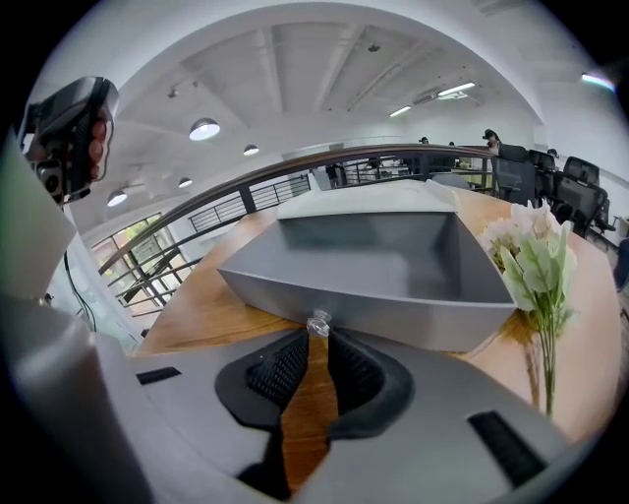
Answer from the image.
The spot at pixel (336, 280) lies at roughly 0.5 ft from the camera.
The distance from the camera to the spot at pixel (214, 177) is 15.7 ft.
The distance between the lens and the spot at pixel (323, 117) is 14.2 ft.
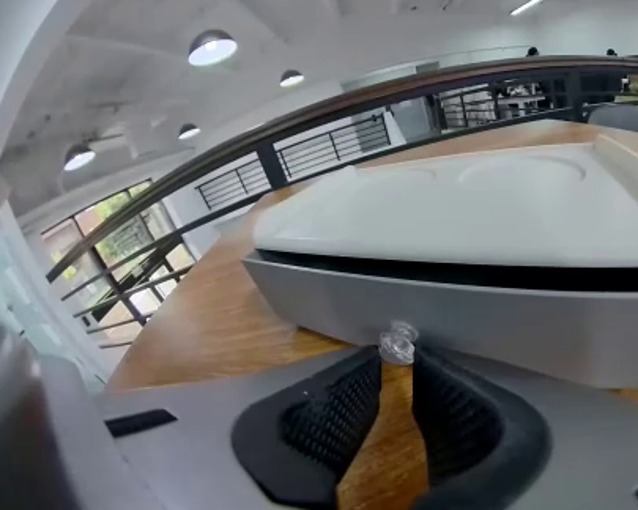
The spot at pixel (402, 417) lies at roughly 0.4 ft from the camera.
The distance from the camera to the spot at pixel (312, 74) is 15.7 ft.
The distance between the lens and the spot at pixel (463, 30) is 11.3 ft.
